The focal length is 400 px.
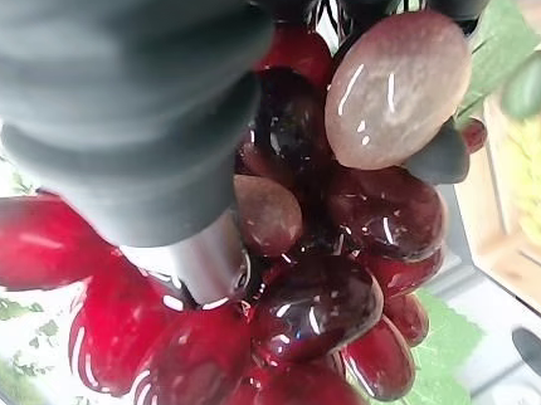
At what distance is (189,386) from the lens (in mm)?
84

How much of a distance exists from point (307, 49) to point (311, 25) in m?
0.012

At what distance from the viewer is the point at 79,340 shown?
0.335 ft

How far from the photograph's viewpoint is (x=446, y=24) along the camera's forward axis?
8.6 cm

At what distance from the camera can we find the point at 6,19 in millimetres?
47

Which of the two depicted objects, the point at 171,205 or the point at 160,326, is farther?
the point at 160,326

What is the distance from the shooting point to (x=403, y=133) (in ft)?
0.293

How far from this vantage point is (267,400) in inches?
3.72

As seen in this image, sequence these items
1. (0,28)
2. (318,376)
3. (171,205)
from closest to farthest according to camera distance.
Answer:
(0,28)
(171,205)
(318,376)

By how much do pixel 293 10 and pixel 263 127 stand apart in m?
0.035

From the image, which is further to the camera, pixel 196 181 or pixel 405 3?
pixel 405 3

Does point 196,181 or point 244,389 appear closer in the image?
point 196,181

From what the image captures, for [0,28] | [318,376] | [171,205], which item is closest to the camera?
[0,28]

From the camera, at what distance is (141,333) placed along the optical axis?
10.2cm

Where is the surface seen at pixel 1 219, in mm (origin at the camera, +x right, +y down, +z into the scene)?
(-59, 4, 93)

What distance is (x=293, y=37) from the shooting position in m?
0.113

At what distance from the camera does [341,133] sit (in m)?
0.093

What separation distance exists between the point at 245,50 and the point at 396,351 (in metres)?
0.095

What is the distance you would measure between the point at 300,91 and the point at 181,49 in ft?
0.169

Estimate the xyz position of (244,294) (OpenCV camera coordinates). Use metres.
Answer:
(-0.006, 0.023, 0.096)

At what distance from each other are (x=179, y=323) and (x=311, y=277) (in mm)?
32

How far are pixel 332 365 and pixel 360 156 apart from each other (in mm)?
52

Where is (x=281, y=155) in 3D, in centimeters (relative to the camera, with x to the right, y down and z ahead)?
(0.3, -1.2, 10.3)
